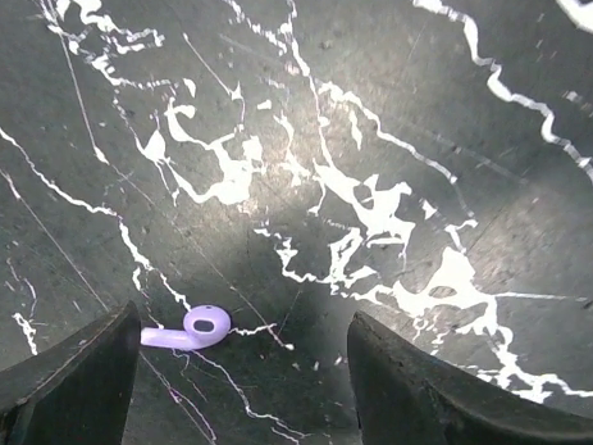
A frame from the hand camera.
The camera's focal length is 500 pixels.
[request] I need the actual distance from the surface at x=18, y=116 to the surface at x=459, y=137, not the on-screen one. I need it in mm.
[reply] 153 millimeters.
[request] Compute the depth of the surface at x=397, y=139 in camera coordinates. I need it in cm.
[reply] 17.8 centimeters.
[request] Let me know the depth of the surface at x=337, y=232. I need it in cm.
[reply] 17.6 centimeters.
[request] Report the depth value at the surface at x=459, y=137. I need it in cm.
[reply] 17.9 centimeters.
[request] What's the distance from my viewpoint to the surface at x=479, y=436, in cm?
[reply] 6.5 centimeters.
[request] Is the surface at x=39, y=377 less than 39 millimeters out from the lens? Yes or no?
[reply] No.
